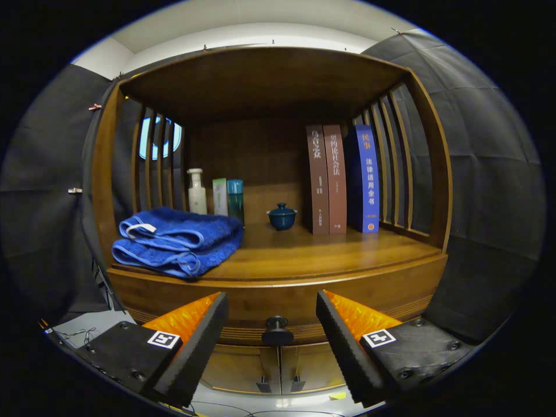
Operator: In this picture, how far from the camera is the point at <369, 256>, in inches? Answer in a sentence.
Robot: The depth of the point at <369, 256> is 9.6 in.
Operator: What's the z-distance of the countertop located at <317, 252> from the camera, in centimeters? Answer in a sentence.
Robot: The countertop located at <317, 252> is at a depth of 28.4 cm.
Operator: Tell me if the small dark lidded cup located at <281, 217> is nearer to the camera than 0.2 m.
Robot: No.
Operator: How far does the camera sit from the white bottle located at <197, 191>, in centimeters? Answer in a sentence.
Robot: The camera sees the white bottle located at <197, 191> at a depth of 42.5 cm.
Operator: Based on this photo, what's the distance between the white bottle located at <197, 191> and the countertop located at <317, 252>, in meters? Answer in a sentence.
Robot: Between the white bottle located at <197, 191> and the countertop located at <317, 252>, the distance is 0.316 m.
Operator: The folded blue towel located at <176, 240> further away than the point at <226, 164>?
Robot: No.
